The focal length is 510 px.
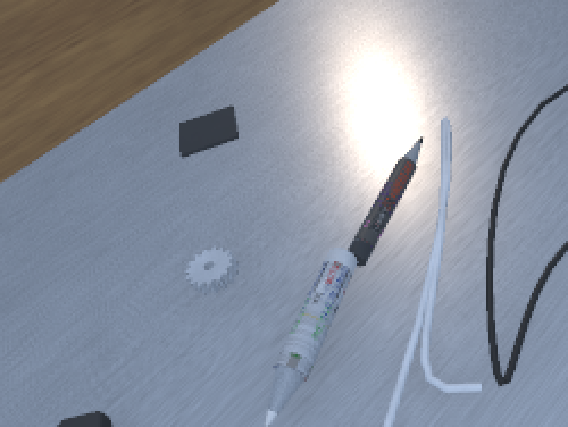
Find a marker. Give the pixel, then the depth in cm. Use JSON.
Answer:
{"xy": [310, 328], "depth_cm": 25.4}

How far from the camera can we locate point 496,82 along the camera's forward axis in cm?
37.5

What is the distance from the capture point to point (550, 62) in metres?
0.371

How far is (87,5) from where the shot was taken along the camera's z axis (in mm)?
625

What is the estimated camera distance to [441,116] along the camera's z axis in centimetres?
36.8

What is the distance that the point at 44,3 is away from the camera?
60.2 centimetres

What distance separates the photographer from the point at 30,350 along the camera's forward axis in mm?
338

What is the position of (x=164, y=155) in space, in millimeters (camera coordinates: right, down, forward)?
(-91, -44, 451)

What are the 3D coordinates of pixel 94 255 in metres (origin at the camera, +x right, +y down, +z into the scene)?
(-0.127, 0.031, 0.386)

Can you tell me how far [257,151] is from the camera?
0.412 meters

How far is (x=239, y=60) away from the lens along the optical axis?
53.2 centimetres

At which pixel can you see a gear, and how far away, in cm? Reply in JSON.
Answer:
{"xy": [212, 271], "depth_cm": 31.9}
